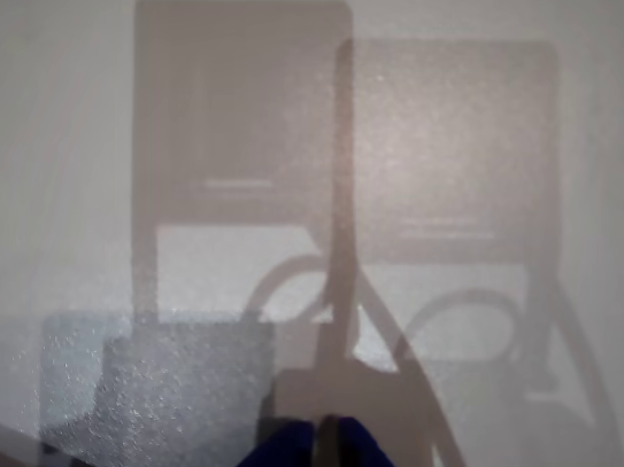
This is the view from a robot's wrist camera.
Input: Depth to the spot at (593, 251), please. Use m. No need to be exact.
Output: The camera is 0.13 m from the spot at (593, 251).
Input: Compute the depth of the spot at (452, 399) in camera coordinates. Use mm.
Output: Estimated at 124 mm.
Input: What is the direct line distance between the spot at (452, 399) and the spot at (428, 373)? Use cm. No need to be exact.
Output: Looks like 1 cm.
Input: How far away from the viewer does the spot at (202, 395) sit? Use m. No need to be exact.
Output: It's 0.12 m away.
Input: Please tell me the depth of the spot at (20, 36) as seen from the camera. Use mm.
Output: I'd estimate 121 mm.
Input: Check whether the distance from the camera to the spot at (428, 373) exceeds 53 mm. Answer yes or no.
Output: Yes
